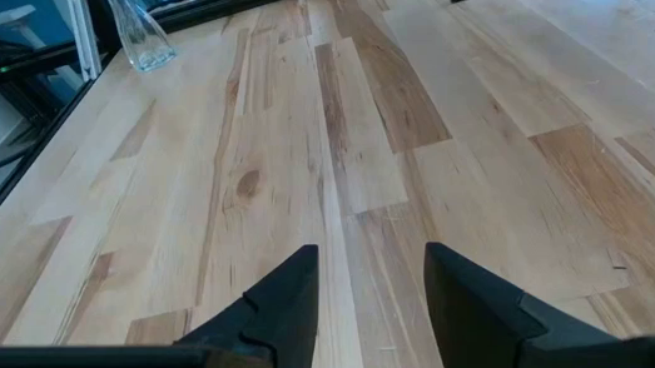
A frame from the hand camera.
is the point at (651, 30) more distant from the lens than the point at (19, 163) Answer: No.
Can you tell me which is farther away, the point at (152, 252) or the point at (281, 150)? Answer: The point at (281, 150).
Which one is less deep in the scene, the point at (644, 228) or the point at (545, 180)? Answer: The point at (644, 228).
